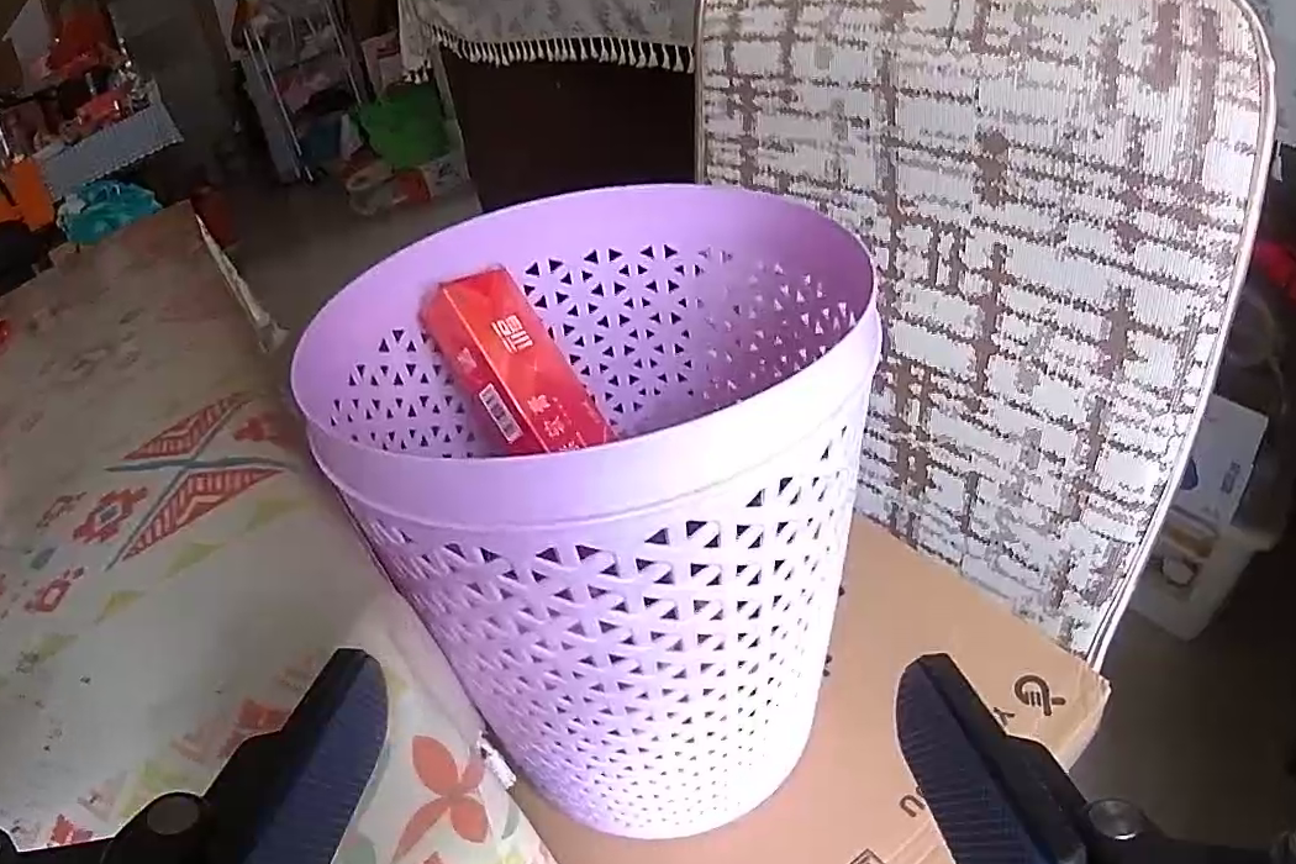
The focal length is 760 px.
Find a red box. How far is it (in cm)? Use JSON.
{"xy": [485, 328], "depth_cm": 31.3}
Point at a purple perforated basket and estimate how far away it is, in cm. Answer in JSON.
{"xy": [630, 606], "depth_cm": 21.4}
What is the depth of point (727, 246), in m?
0.334
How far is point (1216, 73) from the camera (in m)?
0.261
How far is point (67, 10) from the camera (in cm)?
286.3
